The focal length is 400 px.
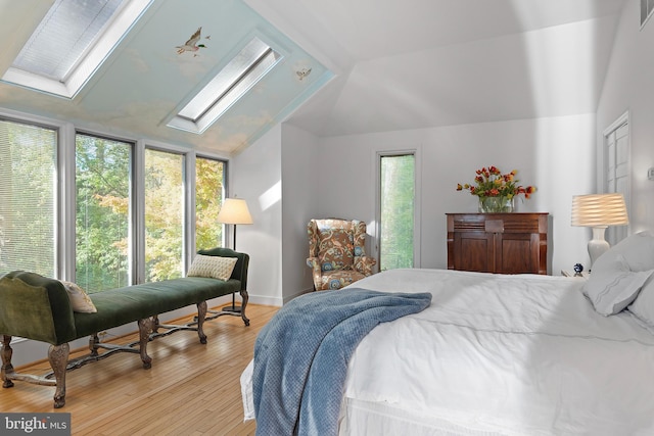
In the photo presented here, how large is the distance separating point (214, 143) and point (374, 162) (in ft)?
7.09

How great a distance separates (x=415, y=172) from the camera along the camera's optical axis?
543 centimetres

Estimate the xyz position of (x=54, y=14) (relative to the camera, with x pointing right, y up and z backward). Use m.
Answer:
(-1.81, 1.35, -2.69)

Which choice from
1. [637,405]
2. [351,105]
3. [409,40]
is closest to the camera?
[637,405]

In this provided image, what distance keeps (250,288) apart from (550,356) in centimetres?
435

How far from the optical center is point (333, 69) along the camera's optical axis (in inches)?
175

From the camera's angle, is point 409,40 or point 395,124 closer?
point 409,40

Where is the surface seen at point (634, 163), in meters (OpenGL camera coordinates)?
(2.35, 0.41, -3.09)

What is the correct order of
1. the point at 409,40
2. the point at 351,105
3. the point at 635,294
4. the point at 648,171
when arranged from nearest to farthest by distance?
the point at 635,294 → the point at 648,171 → the point at 409,40 → the point at 351,105

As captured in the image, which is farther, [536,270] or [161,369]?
[536,270]

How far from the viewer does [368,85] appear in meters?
4.85

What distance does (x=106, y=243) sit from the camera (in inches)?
151

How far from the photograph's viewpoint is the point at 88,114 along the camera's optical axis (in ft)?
11.4

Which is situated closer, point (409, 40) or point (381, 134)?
point (409, 40)

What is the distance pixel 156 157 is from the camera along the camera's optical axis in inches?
172

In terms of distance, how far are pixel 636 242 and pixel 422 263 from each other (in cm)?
334

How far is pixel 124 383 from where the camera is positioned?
9.25 ft

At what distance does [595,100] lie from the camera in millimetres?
4391

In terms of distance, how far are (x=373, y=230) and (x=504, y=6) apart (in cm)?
309

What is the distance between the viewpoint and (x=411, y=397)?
1460 mm

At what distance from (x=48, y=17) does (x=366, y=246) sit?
4231 millimetres

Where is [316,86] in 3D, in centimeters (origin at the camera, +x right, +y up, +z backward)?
(-13, 156, -477)

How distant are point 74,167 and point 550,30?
4469 mm
